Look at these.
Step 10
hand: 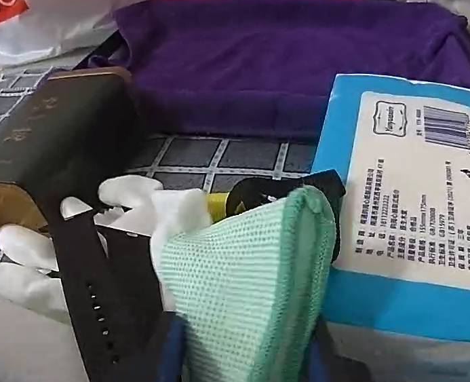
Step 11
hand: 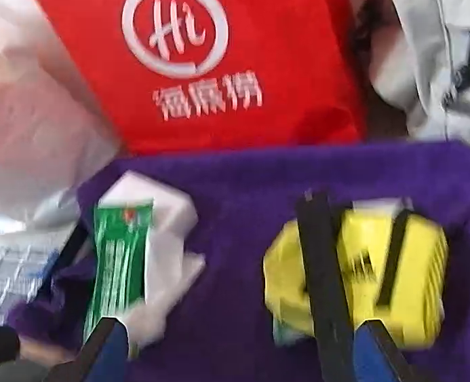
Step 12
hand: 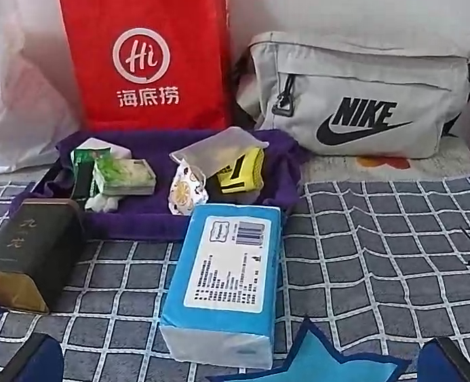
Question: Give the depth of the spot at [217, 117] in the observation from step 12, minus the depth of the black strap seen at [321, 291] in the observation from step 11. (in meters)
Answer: 0.395 m

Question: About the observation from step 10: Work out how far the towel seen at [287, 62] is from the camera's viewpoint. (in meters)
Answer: 0.359 m

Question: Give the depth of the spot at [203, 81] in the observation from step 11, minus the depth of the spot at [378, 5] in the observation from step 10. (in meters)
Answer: -0.053 m

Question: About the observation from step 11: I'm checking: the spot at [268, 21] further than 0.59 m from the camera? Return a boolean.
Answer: false

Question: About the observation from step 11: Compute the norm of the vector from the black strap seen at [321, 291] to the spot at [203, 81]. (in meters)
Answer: 0.189 m

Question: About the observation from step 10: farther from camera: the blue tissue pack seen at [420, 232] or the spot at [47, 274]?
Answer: the spot at [47, 274]

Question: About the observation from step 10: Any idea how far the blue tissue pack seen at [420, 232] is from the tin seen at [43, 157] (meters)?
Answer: 0.191 m

